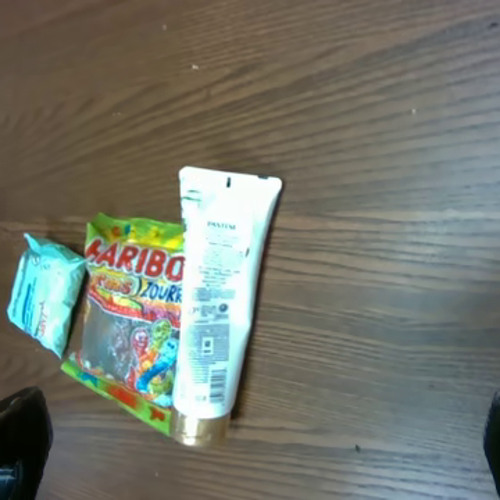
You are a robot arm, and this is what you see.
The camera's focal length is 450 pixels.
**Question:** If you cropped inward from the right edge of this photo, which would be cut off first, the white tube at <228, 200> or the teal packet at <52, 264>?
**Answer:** the white tube

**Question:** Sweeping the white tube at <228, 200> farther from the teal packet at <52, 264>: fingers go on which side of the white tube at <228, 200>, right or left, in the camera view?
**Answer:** left

